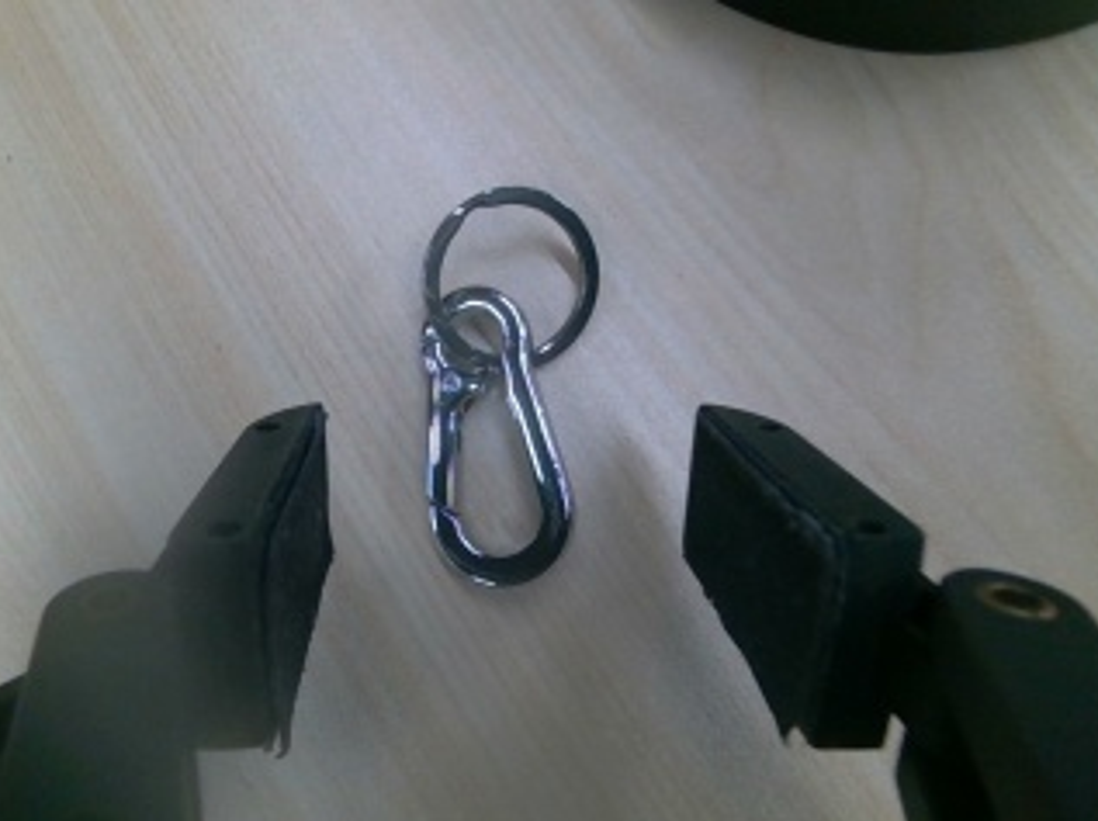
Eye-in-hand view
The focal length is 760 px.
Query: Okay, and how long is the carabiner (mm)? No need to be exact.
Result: About 49 mm
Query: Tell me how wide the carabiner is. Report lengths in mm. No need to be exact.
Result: About 20 mm
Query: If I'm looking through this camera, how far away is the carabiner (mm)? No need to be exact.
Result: About 129 mm
